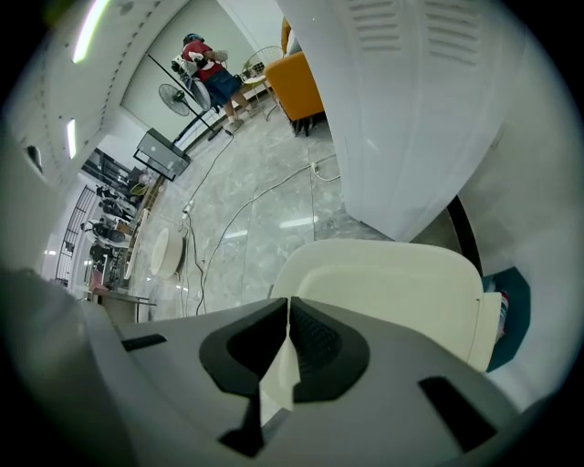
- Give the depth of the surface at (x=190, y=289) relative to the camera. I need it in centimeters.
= 85.8
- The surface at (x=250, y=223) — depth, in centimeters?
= 81.0
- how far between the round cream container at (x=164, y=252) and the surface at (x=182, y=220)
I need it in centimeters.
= 61.4
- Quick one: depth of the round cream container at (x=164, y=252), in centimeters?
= 79.9
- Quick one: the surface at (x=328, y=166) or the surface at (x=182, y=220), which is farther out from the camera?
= surface at (x=182, y=220)
